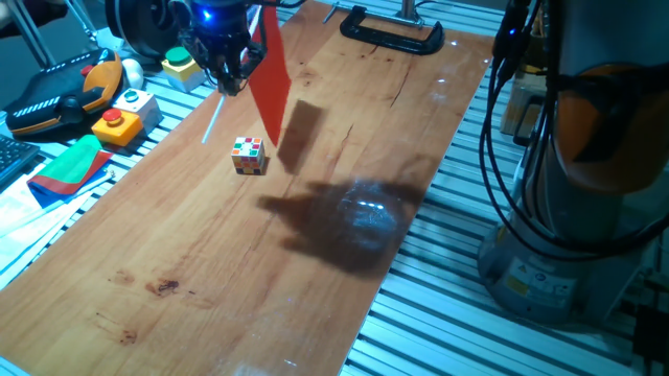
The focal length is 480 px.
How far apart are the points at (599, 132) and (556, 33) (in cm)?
10.8
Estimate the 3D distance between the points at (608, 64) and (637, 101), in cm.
4.5
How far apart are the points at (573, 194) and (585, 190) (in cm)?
1.8
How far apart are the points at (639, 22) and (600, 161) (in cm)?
13.4
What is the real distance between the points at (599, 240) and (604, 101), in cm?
25.6
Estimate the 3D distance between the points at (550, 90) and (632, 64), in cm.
8.2
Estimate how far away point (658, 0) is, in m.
0.423
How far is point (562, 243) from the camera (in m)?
0.658
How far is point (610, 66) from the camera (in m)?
0.456
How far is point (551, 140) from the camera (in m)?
0.528
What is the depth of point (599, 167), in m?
0.493
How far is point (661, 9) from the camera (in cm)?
42.6
